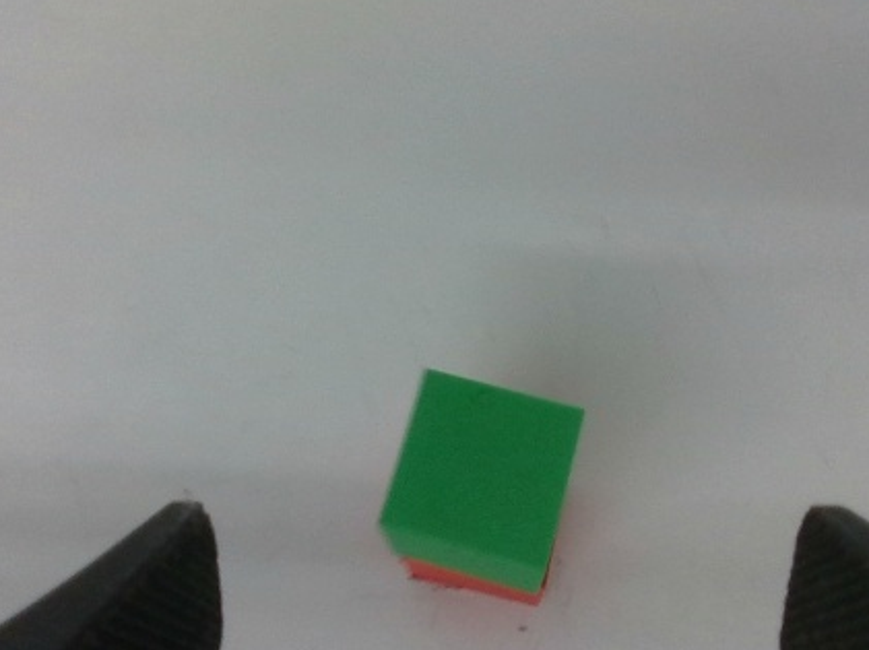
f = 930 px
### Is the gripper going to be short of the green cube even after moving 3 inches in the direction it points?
yes

